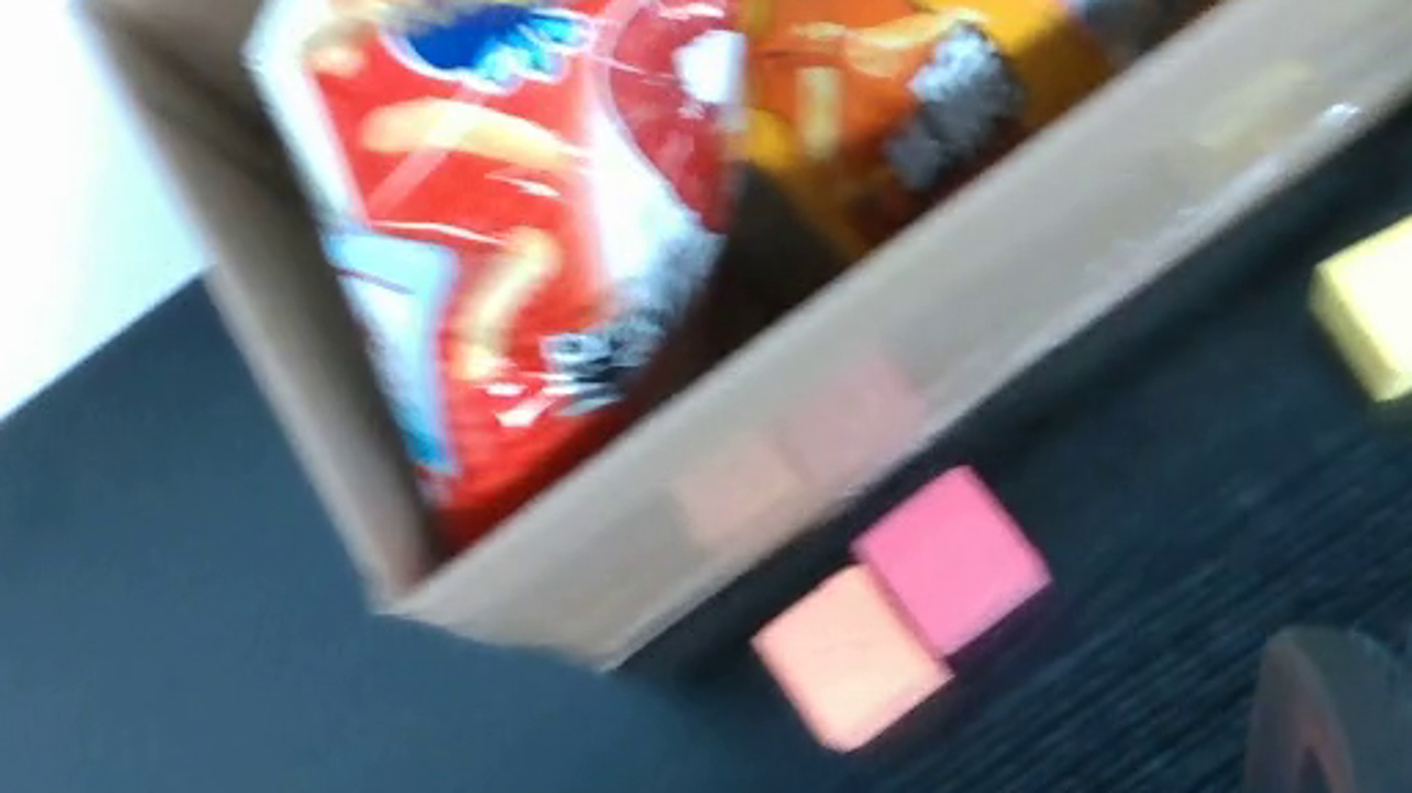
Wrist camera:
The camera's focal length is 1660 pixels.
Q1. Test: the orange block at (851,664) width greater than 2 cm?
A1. yes

